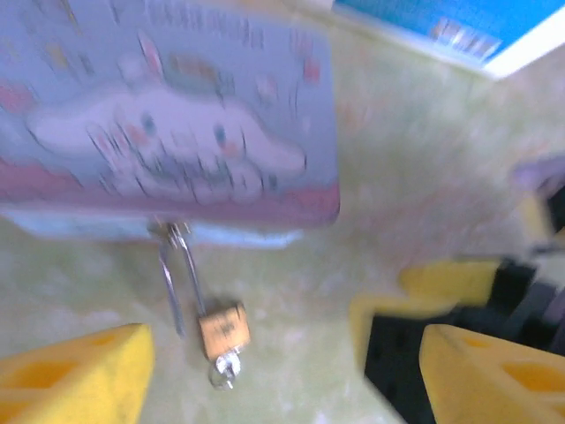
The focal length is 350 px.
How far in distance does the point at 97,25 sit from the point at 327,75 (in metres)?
0.13

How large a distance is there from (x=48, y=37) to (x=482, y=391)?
0.702 ft

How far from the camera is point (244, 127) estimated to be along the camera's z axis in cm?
18.5

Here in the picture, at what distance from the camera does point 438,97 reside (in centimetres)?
35.5

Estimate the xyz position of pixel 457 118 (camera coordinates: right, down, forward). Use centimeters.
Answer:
(18.1, -9.6, 35.6)

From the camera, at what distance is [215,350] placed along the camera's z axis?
0.21m

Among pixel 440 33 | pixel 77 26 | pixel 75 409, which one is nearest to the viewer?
pixel 75 409

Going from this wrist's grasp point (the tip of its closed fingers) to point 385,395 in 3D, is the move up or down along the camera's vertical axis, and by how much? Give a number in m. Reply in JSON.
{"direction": "down", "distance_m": 0.057}

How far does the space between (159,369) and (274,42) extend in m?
0.21

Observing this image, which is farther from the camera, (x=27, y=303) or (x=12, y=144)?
(x=27, y=303)

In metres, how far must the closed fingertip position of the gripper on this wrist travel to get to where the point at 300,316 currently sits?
0.15

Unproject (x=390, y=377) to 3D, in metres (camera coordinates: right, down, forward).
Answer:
(0.050, 0.076, 0.159)

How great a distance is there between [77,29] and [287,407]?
0.809 ft

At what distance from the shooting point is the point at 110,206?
0.15m

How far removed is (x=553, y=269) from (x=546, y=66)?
0.27m

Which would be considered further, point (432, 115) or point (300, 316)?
point (432, 115)

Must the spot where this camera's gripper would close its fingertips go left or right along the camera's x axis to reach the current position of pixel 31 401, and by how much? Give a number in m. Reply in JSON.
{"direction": "left", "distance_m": 0.043}

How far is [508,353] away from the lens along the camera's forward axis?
7.2 centimetres

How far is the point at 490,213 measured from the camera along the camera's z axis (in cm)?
33.4

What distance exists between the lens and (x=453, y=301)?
21.8cm

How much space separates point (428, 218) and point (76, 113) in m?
0.27

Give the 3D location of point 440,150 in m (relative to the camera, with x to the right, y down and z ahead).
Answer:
(0.153, -0.059, 0.335)

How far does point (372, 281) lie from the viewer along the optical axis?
0.887 ft

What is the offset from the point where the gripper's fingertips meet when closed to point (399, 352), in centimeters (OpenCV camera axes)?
(5.1, 3.3, 5.8)

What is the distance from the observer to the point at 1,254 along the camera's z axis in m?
0.20

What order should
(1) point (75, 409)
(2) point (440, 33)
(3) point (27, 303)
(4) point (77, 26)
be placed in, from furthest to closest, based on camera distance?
(2) point (440, 33), (3) point (27, 303), (4) point (77, 26), (1) point (75, 409)
